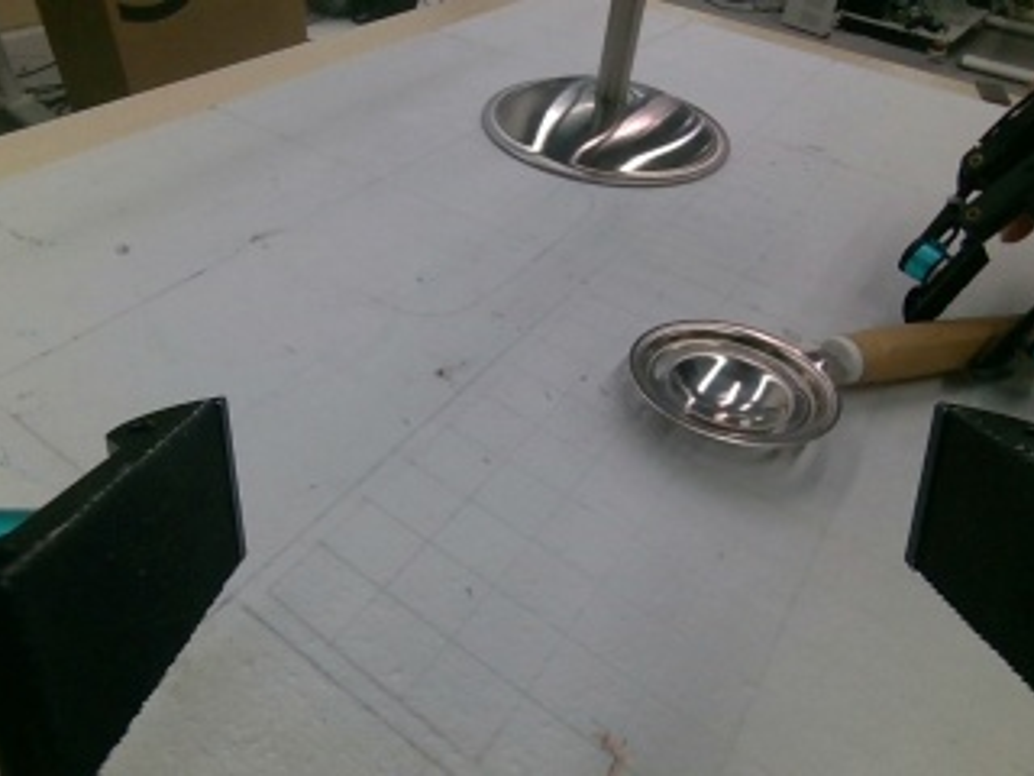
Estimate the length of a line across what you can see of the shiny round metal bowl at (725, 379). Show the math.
Physical size ≈ 7.3 cm
Edges: (632, 364), (838, 405)
Size in the image = √((838 - 632)² + (405 - 364)²) = 210 px
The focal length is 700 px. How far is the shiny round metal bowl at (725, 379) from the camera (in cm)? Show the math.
Distance = focal length × physical size / size in the image = 700 × 7.3 / 210 = 24.3 cm
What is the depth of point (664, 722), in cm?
16.9
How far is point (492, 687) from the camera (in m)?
0.171
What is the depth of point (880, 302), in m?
0.317
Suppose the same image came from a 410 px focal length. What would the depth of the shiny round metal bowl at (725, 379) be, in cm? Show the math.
Distance = focal length × physical size / size in the image = 410 × 7.3 / 210 = 14.3 cm
